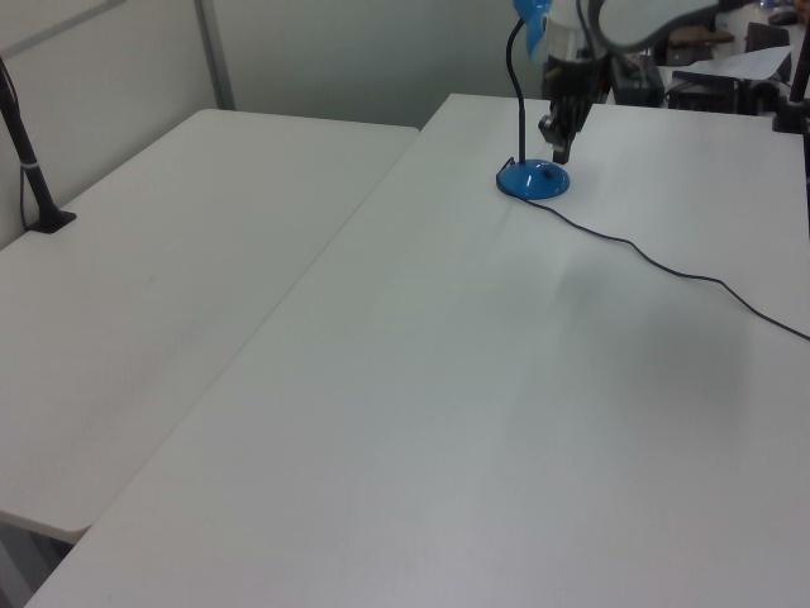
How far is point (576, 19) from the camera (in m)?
1.04
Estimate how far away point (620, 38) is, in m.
0.94
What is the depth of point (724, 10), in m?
0.89
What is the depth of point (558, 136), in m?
1.16
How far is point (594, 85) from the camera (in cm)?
111.7
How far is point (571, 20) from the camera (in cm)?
104.0
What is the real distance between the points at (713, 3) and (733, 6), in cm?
2.3
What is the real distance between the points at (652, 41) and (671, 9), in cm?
4.4
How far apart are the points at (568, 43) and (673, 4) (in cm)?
18.5
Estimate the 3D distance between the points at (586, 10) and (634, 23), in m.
0.13
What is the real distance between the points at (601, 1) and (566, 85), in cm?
18.2
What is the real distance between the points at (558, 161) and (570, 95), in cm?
12.6
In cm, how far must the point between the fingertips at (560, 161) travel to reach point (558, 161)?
1.6
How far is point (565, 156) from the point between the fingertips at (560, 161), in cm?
2.0
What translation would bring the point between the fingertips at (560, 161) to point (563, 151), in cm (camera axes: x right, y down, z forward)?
0.1, -1.1, -2.4
